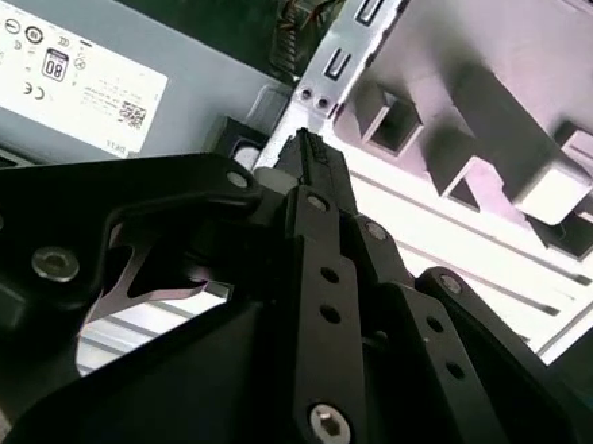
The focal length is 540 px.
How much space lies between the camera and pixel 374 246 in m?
0.120

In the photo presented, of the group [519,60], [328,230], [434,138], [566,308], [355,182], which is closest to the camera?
[328,230]

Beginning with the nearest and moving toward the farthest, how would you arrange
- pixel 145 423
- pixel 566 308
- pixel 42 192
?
pixel 145 423, pixel 42 192, pixel 566 308

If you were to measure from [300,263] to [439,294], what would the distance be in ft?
0.128

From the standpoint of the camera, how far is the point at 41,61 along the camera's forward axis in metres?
0.201

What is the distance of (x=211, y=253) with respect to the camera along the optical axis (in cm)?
11.0

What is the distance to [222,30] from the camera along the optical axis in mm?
221

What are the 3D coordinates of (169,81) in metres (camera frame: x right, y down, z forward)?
(-0.050, -0.055, 0.206)

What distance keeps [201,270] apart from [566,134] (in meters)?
0.346

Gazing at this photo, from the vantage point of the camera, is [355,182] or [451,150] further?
[355,182]

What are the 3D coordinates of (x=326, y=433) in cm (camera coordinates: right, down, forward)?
(0.3, 2.5, 6.5)

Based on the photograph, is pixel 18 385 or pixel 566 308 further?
pixel 566 308

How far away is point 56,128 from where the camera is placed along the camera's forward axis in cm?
21.7

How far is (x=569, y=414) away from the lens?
92 millimetres

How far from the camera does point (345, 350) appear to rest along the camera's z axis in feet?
0.259

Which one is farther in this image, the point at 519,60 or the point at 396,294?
the point at 519,60

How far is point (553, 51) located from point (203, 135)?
0.841 ft

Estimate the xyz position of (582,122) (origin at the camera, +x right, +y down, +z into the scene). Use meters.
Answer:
(0.200, -0.070, 0.378)

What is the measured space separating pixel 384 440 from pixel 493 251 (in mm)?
405

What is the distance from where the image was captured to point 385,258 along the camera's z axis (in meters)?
0.119

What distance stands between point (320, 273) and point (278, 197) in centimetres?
3.7

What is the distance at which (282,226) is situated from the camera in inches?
4.49

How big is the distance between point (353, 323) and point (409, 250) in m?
0.375
